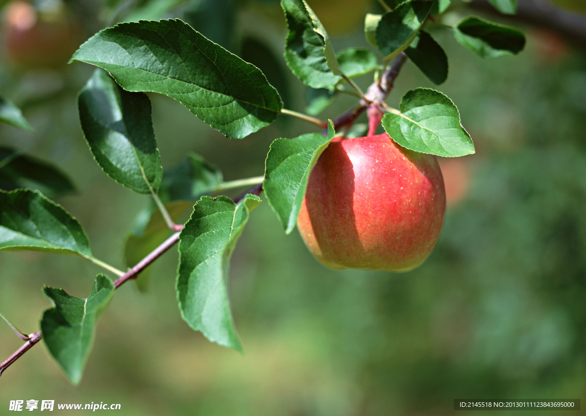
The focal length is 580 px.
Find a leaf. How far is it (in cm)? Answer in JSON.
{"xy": [186, 74], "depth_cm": 28.3}
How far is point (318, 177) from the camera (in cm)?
29.4
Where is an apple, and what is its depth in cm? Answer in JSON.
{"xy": [372, 205], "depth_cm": 28.6}
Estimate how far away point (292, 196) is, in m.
0.25
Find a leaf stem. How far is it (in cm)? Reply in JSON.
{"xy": [240, 183], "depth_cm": 35.3}
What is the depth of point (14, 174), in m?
0.40
